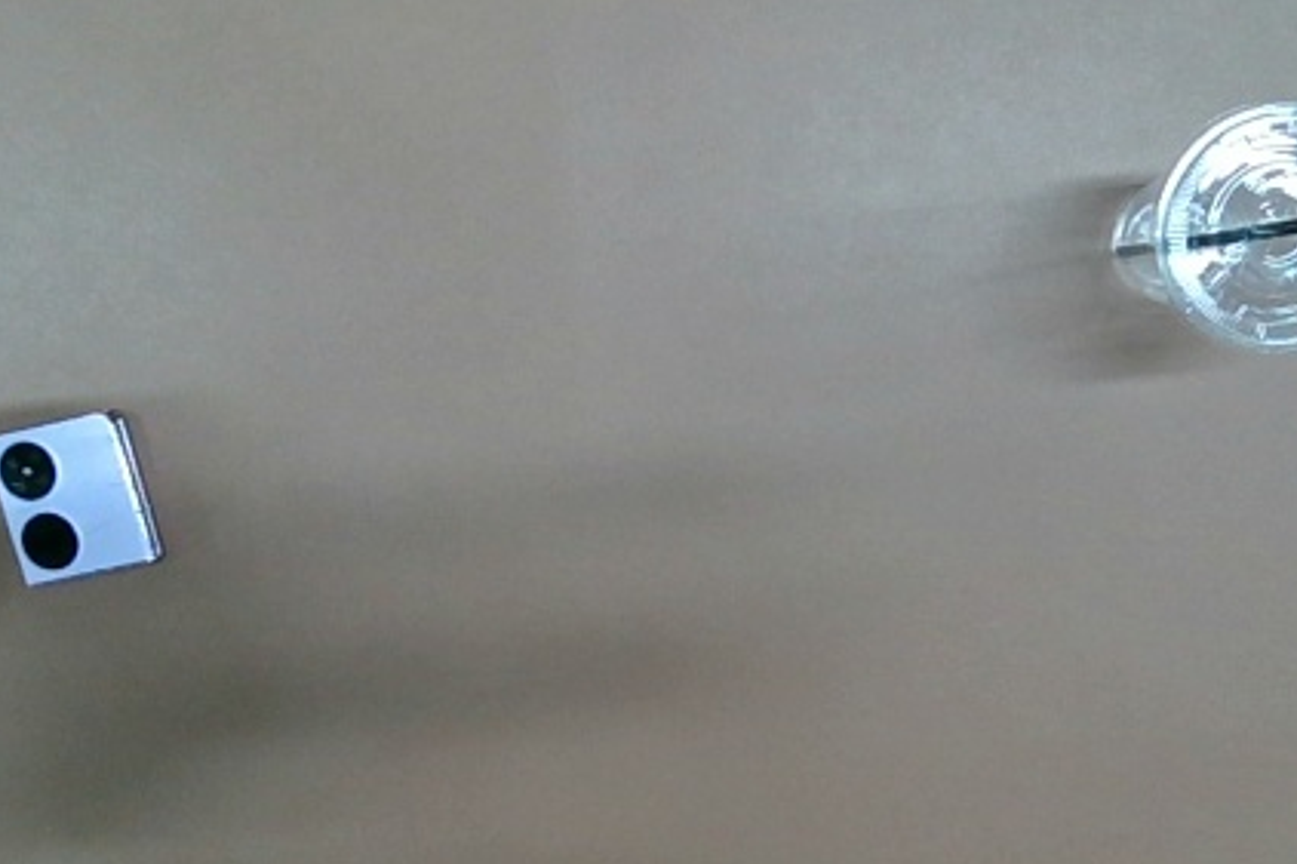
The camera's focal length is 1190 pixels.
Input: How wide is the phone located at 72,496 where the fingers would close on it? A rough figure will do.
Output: 8 cm.
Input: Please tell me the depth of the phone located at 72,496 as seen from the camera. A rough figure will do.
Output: 64 cm.
